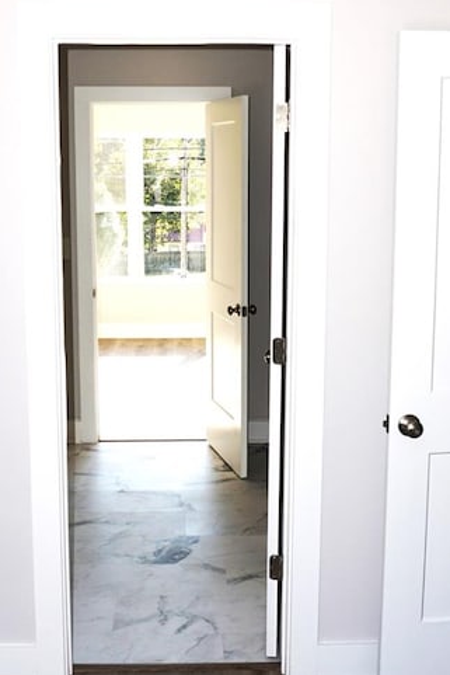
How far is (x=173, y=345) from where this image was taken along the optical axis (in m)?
8.91

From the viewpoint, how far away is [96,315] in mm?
5843

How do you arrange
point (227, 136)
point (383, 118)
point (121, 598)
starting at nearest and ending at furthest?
point (383, 118) < point (121, 598) < point (227, 136)

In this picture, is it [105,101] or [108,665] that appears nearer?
[108,665]

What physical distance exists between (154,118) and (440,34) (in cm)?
662

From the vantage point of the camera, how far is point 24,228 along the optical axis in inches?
114

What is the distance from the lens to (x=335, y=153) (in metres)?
2.89

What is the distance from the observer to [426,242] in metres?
2.79

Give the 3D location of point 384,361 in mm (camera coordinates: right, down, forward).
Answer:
(511, 75, 3034)

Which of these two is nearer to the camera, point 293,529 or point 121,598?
point 293,529

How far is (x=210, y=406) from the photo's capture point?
5.76 m

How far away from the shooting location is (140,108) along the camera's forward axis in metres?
9.00

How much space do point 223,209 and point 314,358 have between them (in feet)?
7.94

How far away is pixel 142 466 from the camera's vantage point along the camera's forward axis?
5441 millimetres

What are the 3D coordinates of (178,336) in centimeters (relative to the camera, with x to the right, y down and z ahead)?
(-46, -2, 932)

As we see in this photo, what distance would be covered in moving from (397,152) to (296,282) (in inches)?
20.0

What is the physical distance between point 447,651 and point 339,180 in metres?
1.52

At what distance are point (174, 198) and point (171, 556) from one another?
5608 mm

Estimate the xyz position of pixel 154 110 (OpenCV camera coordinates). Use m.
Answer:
(-0.68, -2.20, 9.00)

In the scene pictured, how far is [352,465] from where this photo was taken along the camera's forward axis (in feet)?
10.1

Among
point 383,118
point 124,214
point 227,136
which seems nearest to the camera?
point 383,118

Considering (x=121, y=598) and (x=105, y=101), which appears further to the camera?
(x=105, y=101)

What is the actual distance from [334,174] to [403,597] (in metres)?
1.33
